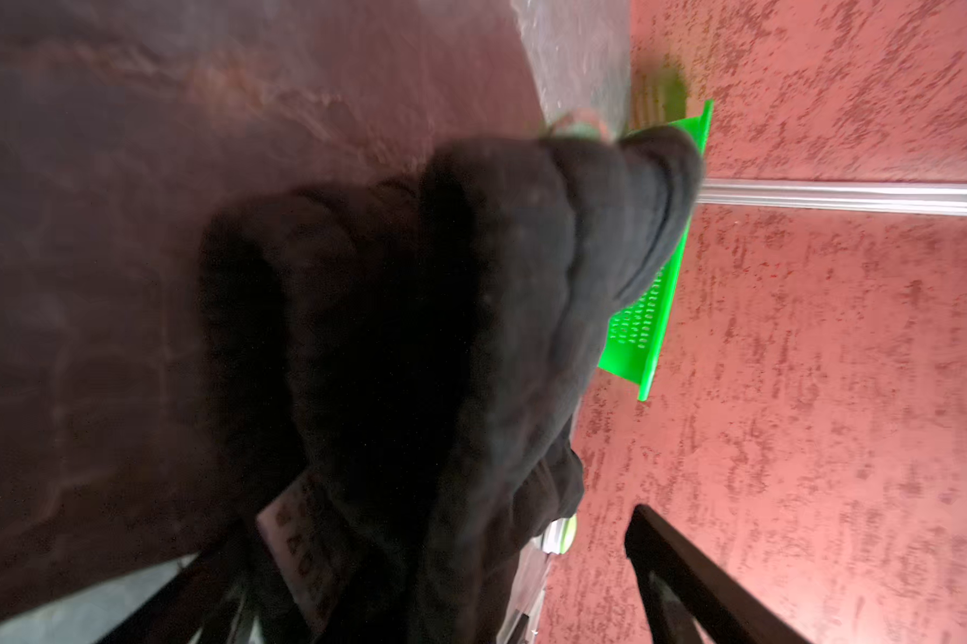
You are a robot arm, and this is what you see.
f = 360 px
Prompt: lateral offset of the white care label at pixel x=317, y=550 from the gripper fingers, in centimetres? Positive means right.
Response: -3.4

